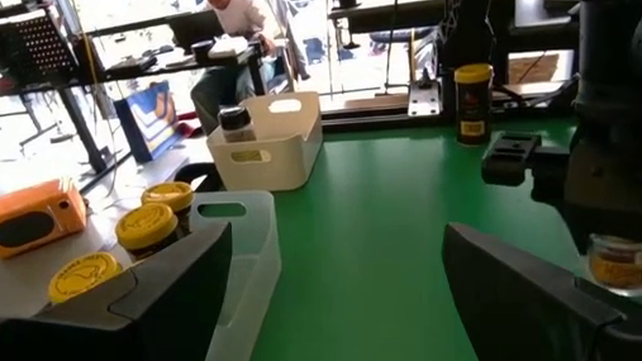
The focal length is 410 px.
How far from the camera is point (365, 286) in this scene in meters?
0.395

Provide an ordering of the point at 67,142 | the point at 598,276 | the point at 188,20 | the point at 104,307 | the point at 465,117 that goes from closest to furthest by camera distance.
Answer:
1. the point at 104,307
2. the point at 598,276
3. the point at 465,117
4. the point at 188,20
5. the point at 67,142

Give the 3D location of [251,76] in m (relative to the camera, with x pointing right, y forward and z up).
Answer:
(-0.379, 2.189, 0.562)

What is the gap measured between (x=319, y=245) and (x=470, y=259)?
0.371 meters

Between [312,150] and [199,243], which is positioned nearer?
[199,243]

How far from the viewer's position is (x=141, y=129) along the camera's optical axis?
2820 millimetres

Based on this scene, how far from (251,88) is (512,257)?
2.357m

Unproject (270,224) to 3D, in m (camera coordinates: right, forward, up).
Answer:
(-0.049, 0.396, -0.043)

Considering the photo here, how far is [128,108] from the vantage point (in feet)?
8.980

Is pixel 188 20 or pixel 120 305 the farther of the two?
pixel 188 20

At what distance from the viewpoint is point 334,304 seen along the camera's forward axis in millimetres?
381

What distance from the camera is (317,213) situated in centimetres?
51.3

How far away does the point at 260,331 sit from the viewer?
36.7 cm

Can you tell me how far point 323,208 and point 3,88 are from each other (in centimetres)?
256.0

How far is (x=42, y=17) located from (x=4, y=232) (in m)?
1.131

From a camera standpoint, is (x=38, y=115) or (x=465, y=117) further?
(x=38, y=115)

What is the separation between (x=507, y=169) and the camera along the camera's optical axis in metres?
0.310

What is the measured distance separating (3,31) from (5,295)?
1.362m

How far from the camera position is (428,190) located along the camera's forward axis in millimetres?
520

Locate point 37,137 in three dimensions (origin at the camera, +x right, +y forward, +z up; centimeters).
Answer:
(-246.3, 340.6, 37.3)

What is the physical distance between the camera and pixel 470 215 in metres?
0.462

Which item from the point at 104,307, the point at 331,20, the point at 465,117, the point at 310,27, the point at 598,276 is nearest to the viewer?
the point at 104,307

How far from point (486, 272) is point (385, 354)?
269 millimetres
